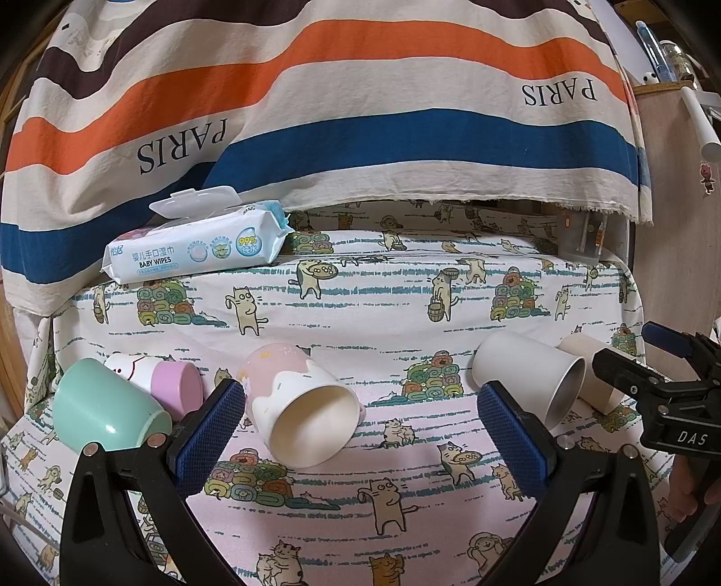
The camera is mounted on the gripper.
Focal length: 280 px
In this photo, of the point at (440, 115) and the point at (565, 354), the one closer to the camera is the point at (565, 354).
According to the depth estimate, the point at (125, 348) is 24.2cm from the camera.
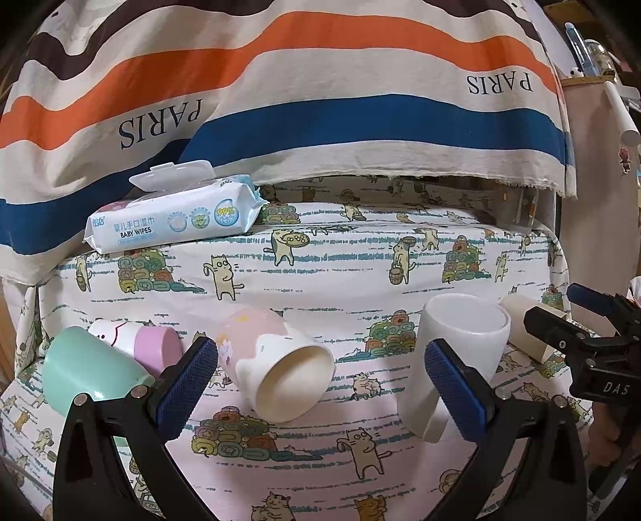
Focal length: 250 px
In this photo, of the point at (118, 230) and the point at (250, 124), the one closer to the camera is the point at (118, 230).
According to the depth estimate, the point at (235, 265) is 24.1cm from the camera.
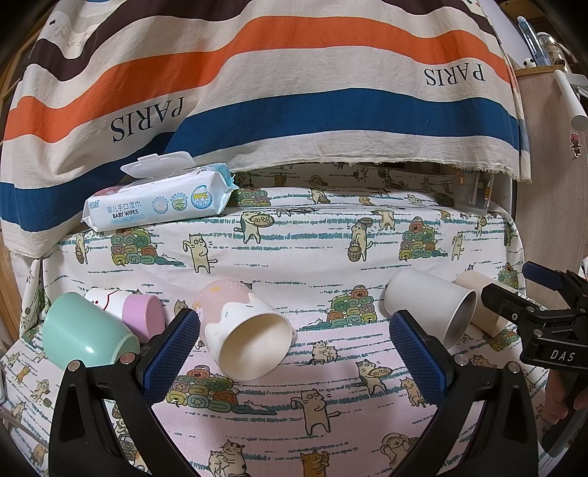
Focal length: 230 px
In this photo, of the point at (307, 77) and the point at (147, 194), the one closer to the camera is the point at (147, 194).
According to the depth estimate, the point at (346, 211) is 27.7cm from the camera.
